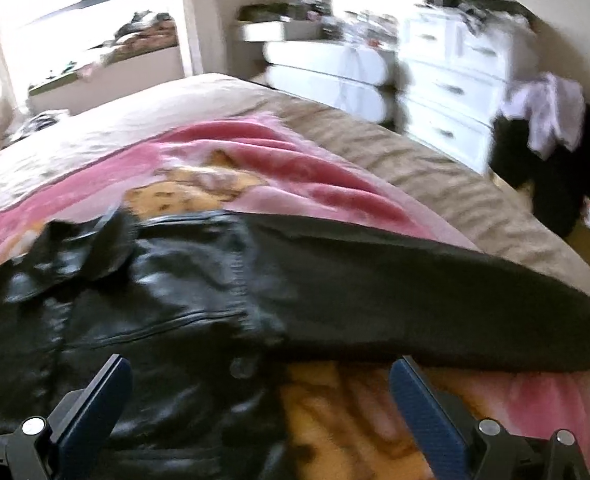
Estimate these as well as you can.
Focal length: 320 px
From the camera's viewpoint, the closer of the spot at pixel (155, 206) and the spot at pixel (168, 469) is the spot at pixel (168, 469).
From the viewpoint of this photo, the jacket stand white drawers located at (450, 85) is 104 centimetres away.
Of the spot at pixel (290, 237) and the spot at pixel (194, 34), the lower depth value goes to the spot at pixel (290, 237).
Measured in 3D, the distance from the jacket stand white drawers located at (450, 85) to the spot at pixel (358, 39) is 82 centimetres.
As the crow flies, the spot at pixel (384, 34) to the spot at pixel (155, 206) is 143 centimetres.
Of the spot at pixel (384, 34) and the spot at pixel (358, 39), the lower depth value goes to the spot at pixel (384, 34).
